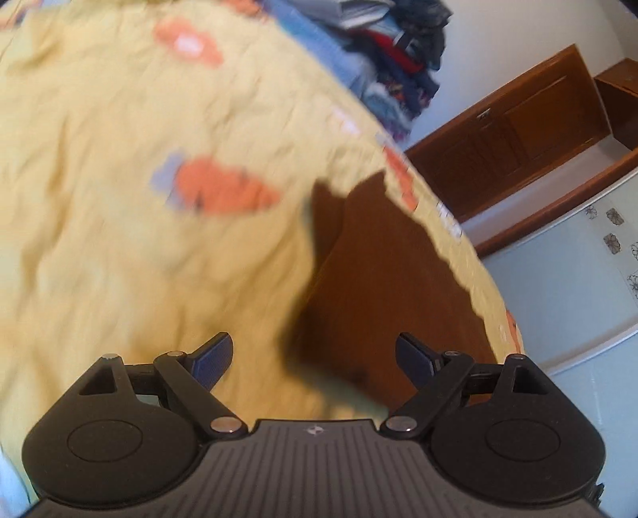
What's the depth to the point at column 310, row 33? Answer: Approx. 0.60 m
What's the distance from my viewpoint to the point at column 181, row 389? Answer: Approx. 0.07 m
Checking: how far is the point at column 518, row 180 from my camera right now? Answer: Approx. 2.07 m
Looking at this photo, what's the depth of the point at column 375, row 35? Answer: Approx. 1.24 m
